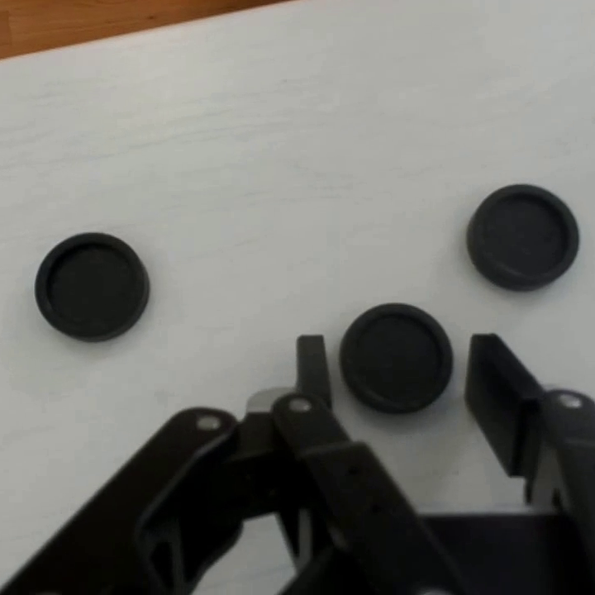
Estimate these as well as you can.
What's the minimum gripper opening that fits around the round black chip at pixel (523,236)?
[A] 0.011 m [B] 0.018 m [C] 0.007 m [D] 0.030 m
D
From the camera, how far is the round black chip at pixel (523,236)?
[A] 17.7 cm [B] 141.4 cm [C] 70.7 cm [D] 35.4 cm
A
